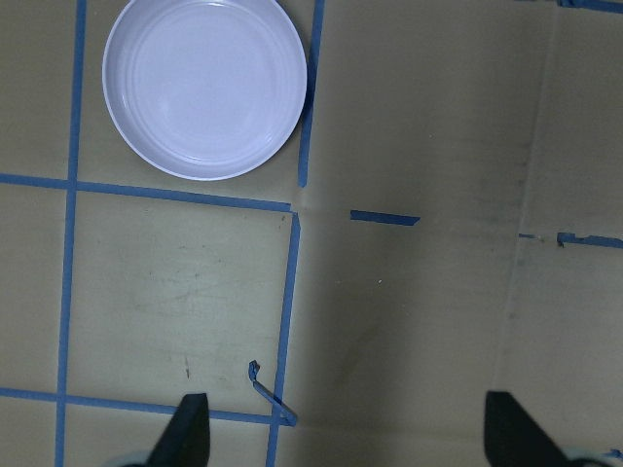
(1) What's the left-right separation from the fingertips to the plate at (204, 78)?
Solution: Roughly 124 millimeters to the left for the plate at (204, 78).
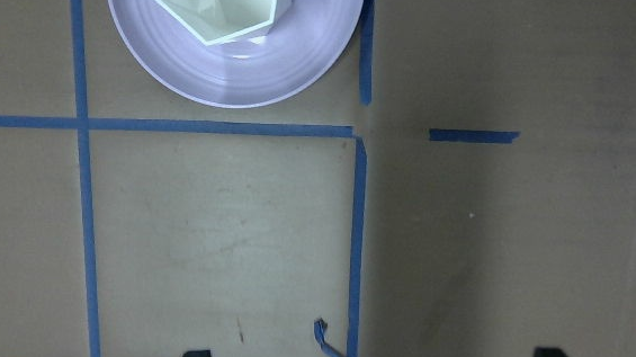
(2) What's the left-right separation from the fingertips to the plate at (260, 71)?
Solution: Roughly 73 millimeters to the left for the plate at (260, 71).
